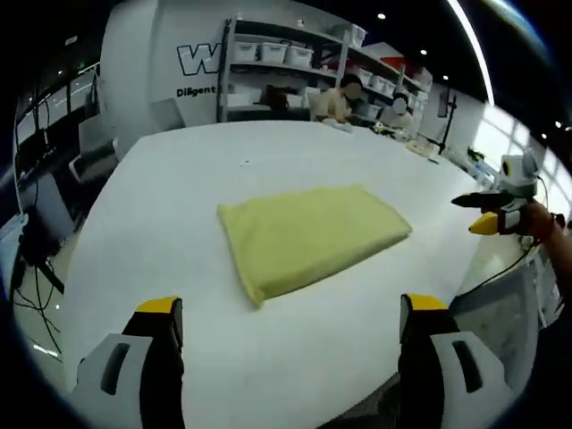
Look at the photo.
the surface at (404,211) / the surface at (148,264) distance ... 57.3 centimeters.
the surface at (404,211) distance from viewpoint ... 43.9 centimeters.
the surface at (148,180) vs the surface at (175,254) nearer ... The surface at (175,254).
